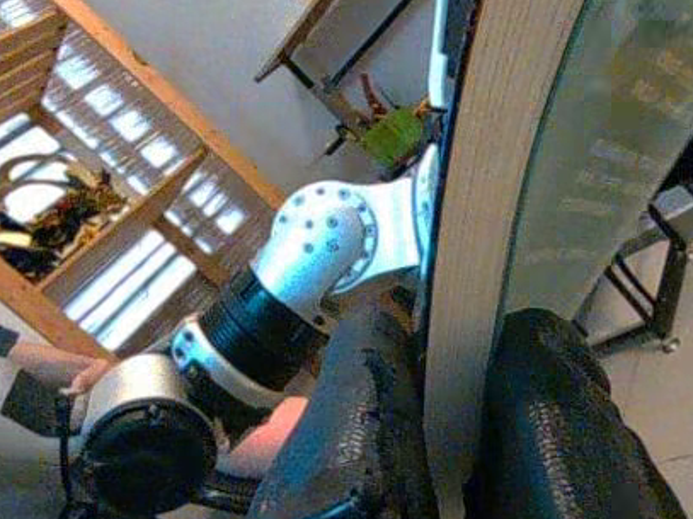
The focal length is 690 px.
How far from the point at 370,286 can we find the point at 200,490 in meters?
0.136

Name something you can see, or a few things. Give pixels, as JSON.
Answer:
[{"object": "page block", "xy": [564, 140]}]

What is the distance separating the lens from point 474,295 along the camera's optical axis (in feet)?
0.220

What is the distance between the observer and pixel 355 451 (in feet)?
0.202

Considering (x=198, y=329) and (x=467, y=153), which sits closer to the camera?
(x=467, y=153)

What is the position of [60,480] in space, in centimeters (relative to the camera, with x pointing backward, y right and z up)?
(-35.9, -14.8, -11.5)

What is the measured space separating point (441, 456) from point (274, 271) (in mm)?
265

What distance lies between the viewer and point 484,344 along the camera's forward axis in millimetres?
71

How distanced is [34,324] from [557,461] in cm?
95.9

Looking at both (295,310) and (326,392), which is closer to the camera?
(326,392)

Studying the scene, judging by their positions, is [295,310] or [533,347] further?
[295,310]

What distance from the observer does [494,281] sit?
6.7cm

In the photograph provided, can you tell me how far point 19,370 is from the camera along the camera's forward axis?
1.232 feet

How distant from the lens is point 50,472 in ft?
1.161

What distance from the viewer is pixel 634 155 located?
10.7 cm

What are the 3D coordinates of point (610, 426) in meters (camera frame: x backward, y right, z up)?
(-0.064, 0.026, -0.016)

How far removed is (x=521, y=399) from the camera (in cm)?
6.7
